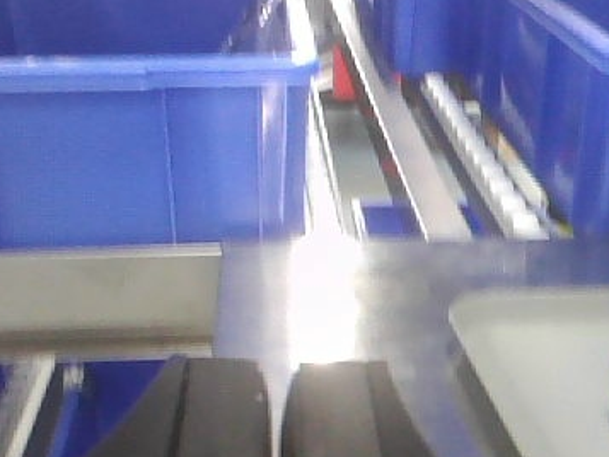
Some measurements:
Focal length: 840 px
Prompt: Does pixel 46,41 appear deeper in the image than pixel 241,186? Yes or no?
Response: yes

Prompt: What distance separates pixel 526,101 from the camera, in inches?
Response: 31.5

Prompt: Along the viewing direction, how far away is pixel 265,118, in inches?
Response: 23.3

